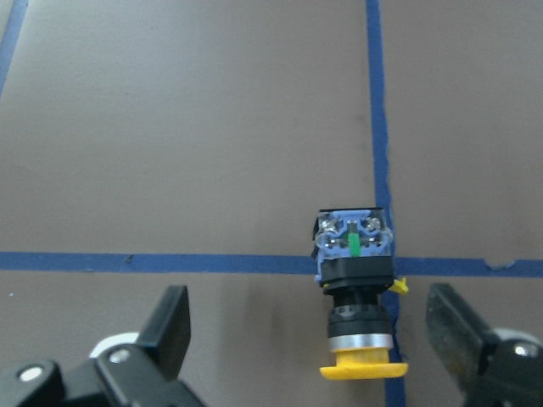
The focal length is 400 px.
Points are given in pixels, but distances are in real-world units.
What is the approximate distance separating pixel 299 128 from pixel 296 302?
0.103 meters

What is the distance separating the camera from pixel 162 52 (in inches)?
10.22

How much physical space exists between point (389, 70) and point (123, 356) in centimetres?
23.0

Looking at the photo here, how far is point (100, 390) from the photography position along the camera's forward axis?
0.298ft

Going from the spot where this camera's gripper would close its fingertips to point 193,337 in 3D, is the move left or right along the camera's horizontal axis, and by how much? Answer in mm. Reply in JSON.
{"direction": "left", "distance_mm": 54}

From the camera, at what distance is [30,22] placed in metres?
0.266

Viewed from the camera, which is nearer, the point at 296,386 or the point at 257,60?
the point at 296,386

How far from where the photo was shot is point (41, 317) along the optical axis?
20.1cm

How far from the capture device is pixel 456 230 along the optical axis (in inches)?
8.76

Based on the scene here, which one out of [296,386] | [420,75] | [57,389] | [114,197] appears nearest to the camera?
[57,389]

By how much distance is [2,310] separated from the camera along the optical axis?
0.661 feet

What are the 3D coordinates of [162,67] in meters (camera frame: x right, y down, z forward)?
(-0.075, -0.087, 0.256)

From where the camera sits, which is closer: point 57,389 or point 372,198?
point 57,389

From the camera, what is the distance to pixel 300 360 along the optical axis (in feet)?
0.649

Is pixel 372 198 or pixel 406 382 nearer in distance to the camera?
pixel 406 382

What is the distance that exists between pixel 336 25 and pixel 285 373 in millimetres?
222

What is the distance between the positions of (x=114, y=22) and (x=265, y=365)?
9.39 inches

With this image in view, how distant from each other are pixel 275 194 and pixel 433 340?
0.117 metres

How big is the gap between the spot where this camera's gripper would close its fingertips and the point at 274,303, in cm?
5.1

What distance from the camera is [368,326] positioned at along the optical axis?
177mm

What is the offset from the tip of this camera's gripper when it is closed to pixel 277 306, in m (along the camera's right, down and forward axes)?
(-0.012, 0.016, 0.047)

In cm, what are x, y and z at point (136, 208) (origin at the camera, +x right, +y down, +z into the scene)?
(-8.0, 0.3, 22.2)

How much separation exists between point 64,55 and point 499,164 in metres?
0.281

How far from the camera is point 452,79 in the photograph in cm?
25.8

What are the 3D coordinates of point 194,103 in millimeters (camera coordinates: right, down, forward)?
(-52, -61, 247)

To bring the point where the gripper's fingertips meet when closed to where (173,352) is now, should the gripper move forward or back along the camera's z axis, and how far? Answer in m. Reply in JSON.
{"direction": "back", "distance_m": 0.034}

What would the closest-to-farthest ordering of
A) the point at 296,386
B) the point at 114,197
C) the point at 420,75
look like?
1. the point at 296,386
2. the point at 114,197
3. the point at 420,75
